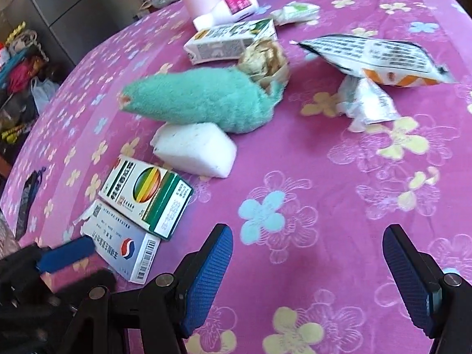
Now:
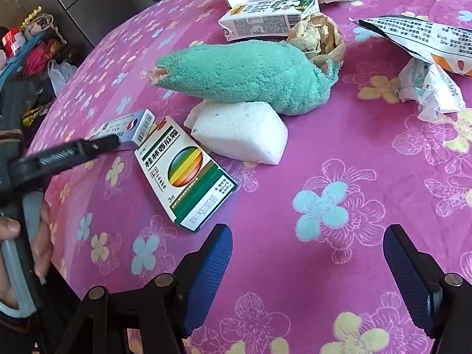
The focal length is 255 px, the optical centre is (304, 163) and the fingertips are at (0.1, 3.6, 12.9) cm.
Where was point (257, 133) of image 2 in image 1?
[205, 151]
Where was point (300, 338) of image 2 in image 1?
[246, 331]
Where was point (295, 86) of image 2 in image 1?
[238, 108]
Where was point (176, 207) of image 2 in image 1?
[147, 217]
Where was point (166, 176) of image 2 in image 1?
[132, 195]
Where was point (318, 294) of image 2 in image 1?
[259, 291]
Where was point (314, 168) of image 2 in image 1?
[257, 179]
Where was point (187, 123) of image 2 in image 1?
[152, 143]
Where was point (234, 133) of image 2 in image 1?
[186, 151]
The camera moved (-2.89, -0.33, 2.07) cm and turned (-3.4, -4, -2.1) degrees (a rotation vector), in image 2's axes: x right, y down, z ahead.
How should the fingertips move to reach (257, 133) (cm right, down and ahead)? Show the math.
Same point in image 1: (205, 151)
Lens distortion: too large to triangulate
Depth by eye ≈ 15.5 cm
Right of the camera = (x − centre x) × depth ÷ focal length = (257 − 304) × 15.5 ÷ 255 = -2.9 cm
Down from the camera = (y − centre y) × depth ÷ focal length = (133 − 163) × 15.5 ÷ 255 = -1.8 cm
Offset = (right, down, depth) − fingertips = (-2.9, -1.8, 15.5) − (0.1, 3.6, 12.9) = (-3.0, -5.4, 2.6) cm
Between the fingers? no
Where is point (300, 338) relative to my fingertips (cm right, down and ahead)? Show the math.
Same point in image 1: (246, 331)
Lens distortion: too large to triangulate
Depth by eye ≈ 11.9 cm
Right of the camera ≈ -0.2 cm
Down from the camera ≈ 9.9 cm
Offset = (right, down, depth) − fingertips = (-0.2, 9.9, 11.9) − (0.1, 3.6, 12.9) = (-0.3, 6.3, -1.0) cm
Between the fingers? no
